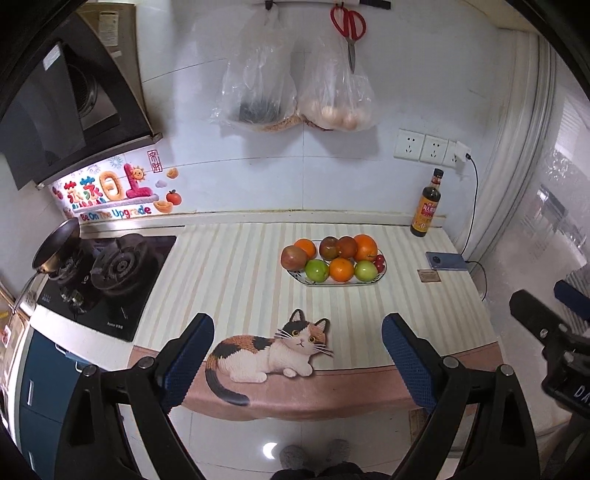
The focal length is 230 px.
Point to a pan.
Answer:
[55, 247]

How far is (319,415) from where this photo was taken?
395 millimetres

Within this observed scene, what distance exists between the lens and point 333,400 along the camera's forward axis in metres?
0.374

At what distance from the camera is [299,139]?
0.559 metres

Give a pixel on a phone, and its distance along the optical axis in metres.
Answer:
[447,261], 0.621 metres

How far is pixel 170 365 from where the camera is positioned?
0.070 meters

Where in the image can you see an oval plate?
[382, 272]

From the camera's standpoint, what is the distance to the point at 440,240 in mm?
700

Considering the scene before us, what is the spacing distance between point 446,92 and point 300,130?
17.45 inches

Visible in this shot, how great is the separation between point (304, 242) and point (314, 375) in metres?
0.340

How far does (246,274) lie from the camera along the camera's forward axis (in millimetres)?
601

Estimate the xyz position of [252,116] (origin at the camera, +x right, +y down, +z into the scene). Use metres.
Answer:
(-0.092, -0.283, 0.409)

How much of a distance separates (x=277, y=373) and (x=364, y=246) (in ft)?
1.218

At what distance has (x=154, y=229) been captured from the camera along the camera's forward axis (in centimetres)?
74.0

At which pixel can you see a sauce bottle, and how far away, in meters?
[428, 205], 0.620 meters

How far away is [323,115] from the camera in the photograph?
0.418 meters

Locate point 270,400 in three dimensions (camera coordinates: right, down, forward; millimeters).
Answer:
(-51, 295, 376)

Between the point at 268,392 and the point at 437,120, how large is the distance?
0.806m

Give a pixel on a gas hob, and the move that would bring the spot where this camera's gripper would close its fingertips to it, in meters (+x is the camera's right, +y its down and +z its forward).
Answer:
[111, 270], offset (-0.619, 0.029, 0.437)

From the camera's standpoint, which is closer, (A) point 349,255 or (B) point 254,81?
(B) point 254,81

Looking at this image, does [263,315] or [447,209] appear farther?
[447,209]

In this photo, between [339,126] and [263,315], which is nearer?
[339,126]
